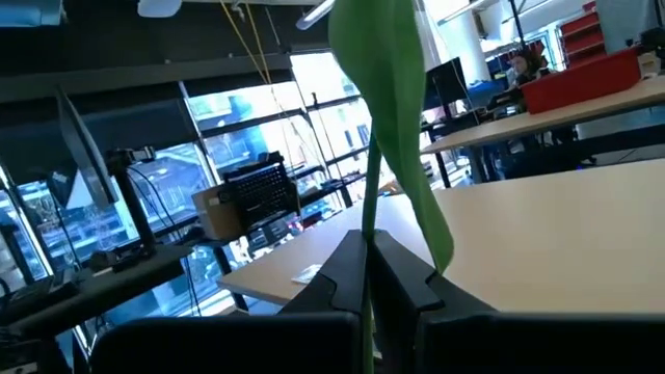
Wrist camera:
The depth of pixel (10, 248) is 2.44 m.
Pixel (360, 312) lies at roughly 0.06 m from the camera.
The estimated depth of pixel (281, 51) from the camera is 4.48 m.
